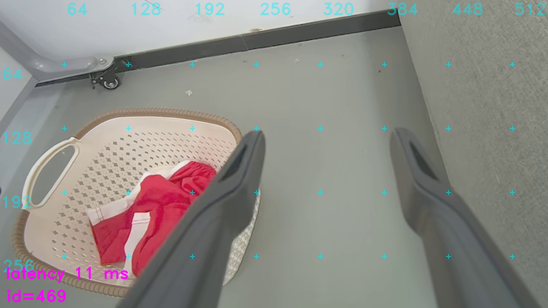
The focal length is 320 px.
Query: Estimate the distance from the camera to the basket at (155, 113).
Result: That's 492 millimetres.
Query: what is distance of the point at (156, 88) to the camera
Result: The point at (156, 88) sits about 764 millimetres away.
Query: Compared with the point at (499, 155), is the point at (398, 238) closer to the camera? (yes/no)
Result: no
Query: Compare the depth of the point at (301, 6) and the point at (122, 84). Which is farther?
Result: The point at (122, 84) is the more distant one.
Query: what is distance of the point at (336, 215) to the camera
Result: That's 493 millimetres.
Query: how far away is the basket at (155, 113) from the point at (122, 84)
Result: 385 millimetres or so.
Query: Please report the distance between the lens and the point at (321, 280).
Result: The point at (321, 280) sits about 454 millimetres away.
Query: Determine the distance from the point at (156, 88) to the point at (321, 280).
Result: About 567 millimetres, straight-line.
